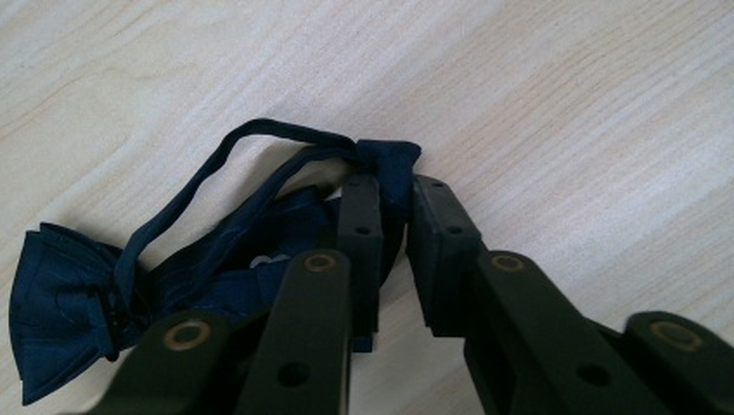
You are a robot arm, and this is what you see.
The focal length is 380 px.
1. What's the distance from my viewpoint to pixel (61, 248)? (Unit: centimeters) Number only.
12.2
2. Depth-wise, pixel (298, 310) or pixel (412, 106): which comes first?
pixel (298, 310)
3. If I drew a straight line from pixel (61, 248) to pixel (412, 106), how long would it be? (Unit: centimeters) Number only.
12.3
4. Assess if pixel (251, 203) is at a larger distance from the camera than pixel (135, 26).
no
